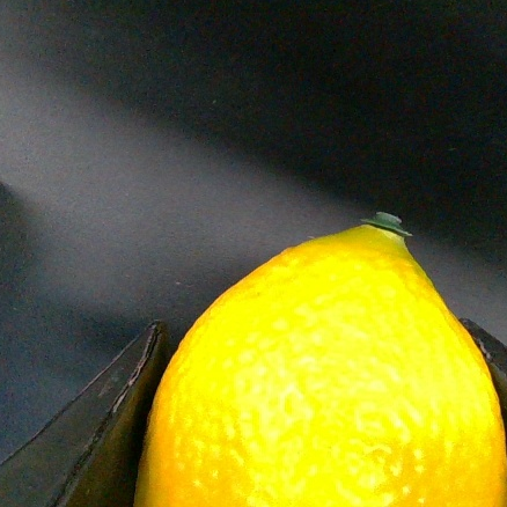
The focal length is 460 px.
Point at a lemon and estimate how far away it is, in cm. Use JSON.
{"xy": [327, 391], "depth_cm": 6.5}
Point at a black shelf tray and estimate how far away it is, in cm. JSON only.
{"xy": [189, 125], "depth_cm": 18.5}
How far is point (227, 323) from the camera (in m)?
0.075
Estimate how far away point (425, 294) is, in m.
0.079
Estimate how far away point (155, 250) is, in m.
0.177
